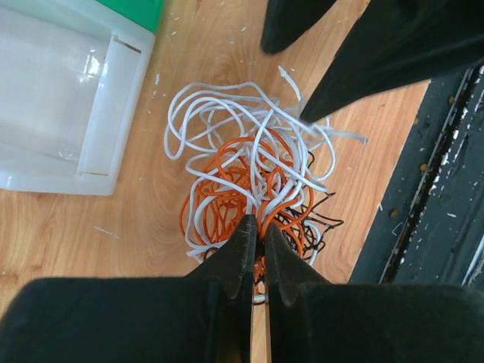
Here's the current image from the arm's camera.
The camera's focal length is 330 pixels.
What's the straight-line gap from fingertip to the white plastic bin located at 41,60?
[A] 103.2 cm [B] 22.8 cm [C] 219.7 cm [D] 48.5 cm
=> B
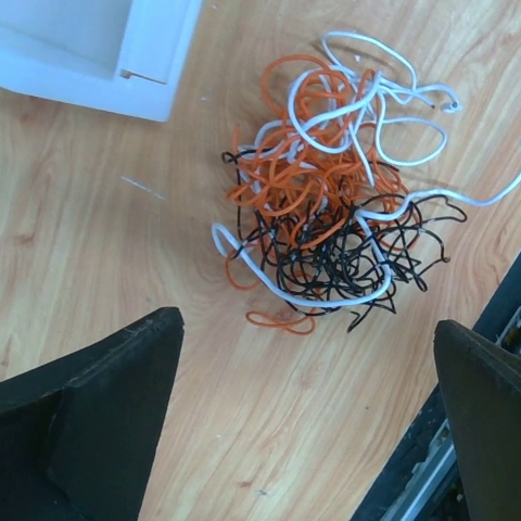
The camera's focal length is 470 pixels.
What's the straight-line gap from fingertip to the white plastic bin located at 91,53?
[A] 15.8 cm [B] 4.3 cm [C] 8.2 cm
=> A
